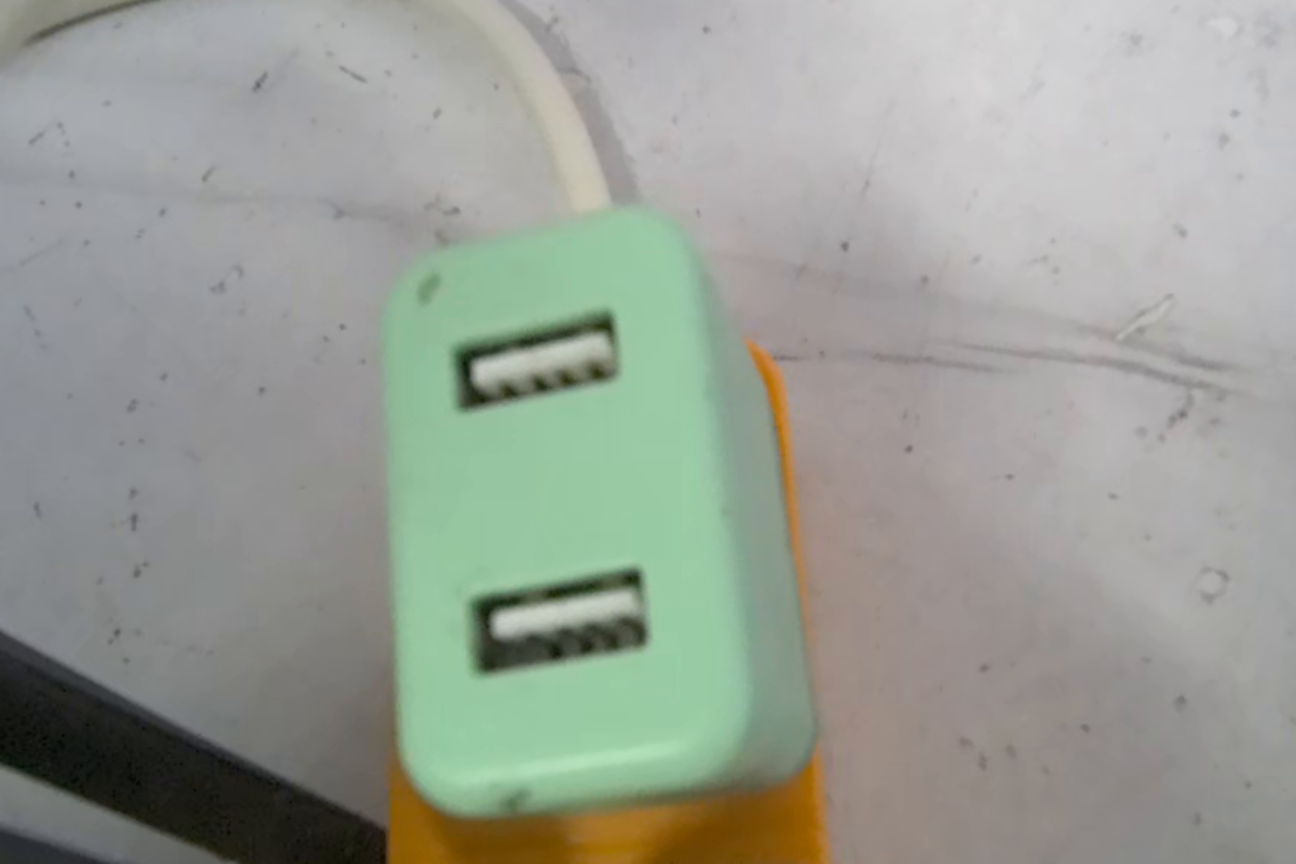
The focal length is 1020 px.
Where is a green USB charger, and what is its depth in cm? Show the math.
Position in the image: (601, 644)
Edges: (544, 228), (616, 805)
Apparent size = √((616 - 544)² + (805 - 228)²) = 581 px
Actual size ≈ 3.9 cm
Depth = focal length · actual size / apparent size = 1020 · 3.9 / 581 = 6.8 cm
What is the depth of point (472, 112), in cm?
17.1
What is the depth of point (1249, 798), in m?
0.13
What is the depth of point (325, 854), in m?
0.13
